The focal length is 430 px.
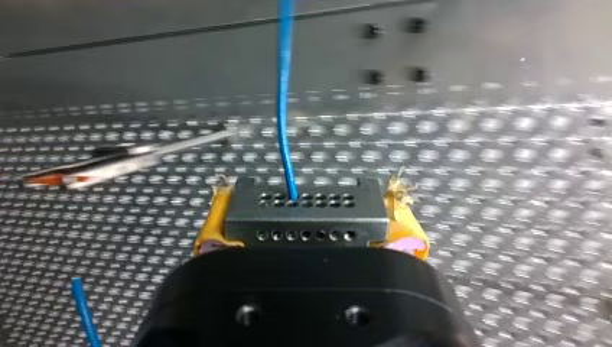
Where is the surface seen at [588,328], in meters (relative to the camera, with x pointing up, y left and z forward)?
(-0.101, -0.192, 0.292)

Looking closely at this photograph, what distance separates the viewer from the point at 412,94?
0.295 metres

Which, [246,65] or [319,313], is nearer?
[319,313]

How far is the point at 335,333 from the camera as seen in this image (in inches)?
2.70

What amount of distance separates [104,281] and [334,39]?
0.341 meters

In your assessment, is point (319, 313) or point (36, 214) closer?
point (319, 313)

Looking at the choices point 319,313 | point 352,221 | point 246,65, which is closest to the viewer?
point 319,313

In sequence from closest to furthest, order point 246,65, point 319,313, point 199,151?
point 319,313, point 246,65, point 199,151

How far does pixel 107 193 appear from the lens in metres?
0.420

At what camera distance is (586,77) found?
258mm

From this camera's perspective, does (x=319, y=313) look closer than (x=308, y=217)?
Yes

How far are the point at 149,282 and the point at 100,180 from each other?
24.7 cm

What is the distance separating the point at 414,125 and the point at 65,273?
0.404 m

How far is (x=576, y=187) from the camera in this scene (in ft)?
0.899

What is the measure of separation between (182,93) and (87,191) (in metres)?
0.157

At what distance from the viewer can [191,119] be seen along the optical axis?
0.365 meters

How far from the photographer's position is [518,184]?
28.6cm

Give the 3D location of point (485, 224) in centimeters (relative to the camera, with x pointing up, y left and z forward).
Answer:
(-3.1, -12.5, 30.0)

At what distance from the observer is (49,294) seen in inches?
19.35

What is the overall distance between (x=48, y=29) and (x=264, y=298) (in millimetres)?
422

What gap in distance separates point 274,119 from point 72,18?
0.683ft

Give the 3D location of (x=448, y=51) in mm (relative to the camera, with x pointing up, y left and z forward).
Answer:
(83, -93, 281)

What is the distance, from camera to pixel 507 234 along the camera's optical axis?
0.973 feet
